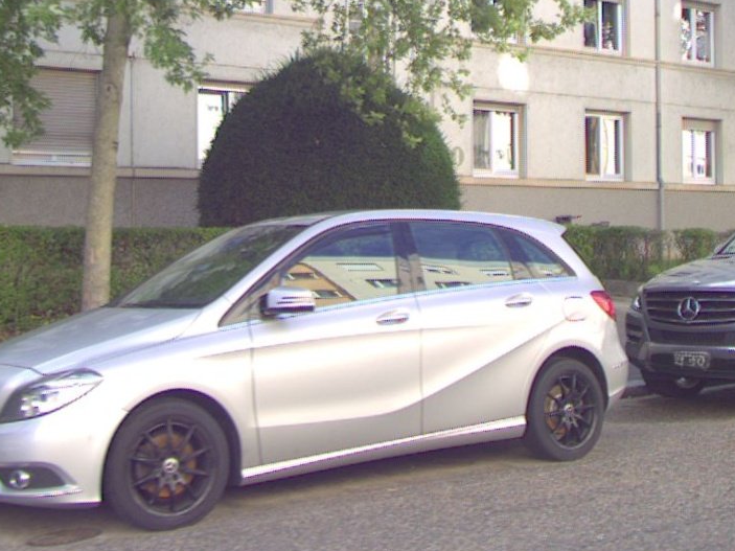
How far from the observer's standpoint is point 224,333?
17.3 feet

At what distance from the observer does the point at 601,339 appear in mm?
6842

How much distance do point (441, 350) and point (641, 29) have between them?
2242cm

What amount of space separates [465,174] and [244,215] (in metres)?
9.66

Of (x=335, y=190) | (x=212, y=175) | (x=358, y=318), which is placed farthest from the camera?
(x=212, y=175)

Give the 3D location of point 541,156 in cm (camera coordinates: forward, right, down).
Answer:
(2465, 409, -274)

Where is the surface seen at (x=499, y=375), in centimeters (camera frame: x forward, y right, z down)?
(620, 77, 56)

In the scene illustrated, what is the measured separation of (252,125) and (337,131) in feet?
4.19

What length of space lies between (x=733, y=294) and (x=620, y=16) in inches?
764

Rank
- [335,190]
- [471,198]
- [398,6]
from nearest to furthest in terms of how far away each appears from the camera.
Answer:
[398,6], [335,190], [471,198]

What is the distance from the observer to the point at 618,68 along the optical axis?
2607cm

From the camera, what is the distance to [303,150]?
14111 millimetres

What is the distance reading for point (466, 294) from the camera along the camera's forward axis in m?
6.23

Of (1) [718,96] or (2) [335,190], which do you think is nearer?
(2) [335,190]

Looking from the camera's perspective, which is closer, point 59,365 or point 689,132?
point 59,365

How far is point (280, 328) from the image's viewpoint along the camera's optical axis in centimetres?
551

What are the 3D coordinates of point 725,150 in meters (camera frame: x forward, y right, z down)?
(28.55, 9.68, -3.32)

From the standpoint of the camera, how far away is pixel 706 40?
2835cm

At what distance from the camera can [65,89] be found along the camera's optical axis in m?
18.1

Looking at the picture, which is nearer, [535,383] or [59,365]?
[59,365]

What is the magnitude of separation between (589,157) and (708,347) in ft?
59.5

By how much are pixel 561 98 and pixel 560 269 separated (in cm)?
1887

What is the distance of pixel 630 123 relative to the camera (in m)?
26.4
